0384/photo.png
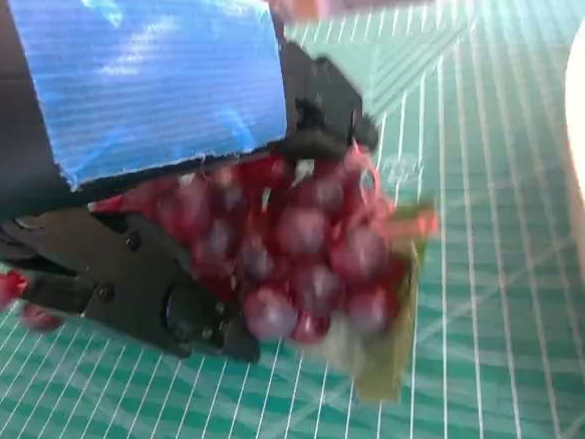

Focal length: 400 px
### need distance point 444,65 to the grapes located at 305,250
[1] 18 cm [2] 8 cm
[1]

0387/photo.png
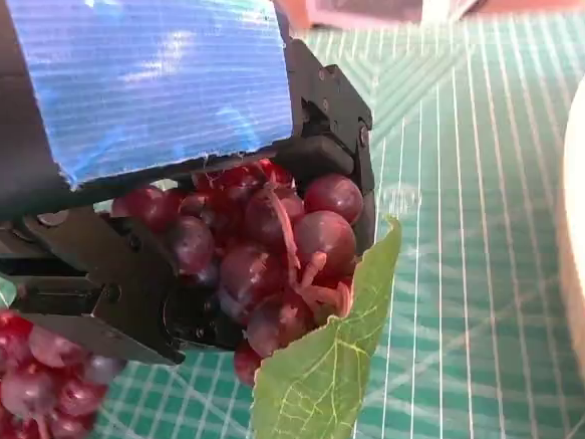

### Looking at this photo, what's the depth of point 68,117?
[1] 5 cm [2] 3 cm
[1]

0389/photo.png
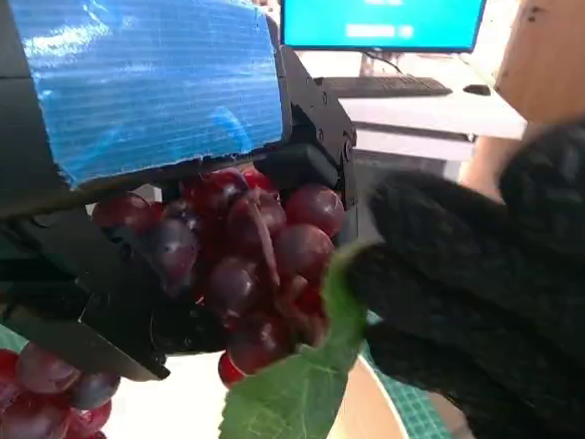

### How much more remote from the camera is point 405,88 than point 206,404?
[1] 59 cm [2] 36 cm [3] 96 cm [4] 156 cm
[3]

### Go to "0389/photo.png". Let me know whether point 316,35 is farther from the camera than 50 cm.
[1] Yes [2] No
[1]

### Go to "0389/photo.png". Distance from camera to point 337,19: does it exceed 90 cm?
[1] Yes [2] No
[1]

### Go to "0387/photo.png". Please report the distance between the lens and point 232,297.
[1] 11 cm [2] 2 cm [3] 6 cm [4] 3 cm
[1]

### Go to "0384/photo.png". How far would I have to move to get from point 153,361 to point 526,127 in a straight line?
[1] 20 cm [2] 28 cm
[1]

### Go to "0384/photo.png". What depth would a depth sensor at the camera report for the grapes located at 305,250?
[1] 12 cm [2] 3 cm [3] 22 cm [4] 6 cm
[1]

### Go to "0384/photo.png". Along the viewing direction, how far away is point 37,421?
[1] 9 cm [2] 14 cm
[2]

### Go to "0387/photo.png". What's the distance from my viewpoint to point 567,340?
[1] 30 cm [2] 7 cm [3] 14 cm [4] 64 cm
[3]

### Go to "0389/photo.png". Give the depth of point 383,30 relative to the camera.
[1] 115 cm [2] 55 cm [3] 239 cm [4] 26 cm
[1]

